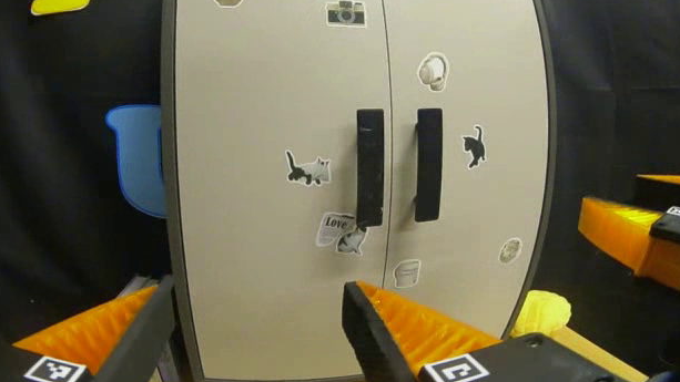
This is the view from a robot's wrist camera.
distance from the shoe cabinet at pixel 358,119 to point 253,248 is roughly 8.6 in
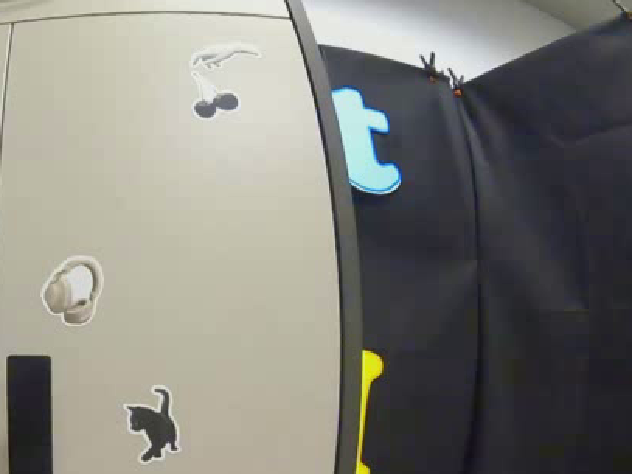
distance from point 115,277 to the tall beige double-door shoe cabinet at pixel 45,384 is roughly 4.0 in
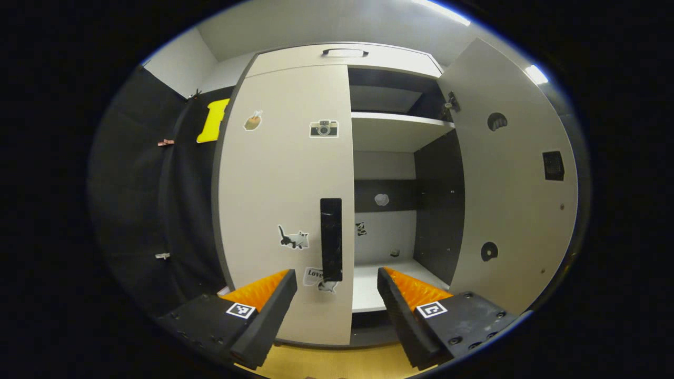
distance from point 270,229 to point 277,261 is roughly 2.7 in
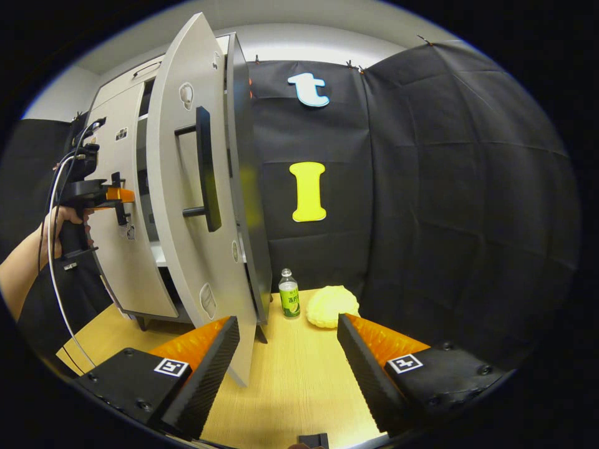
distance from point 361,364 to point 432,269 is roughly 23.6 in
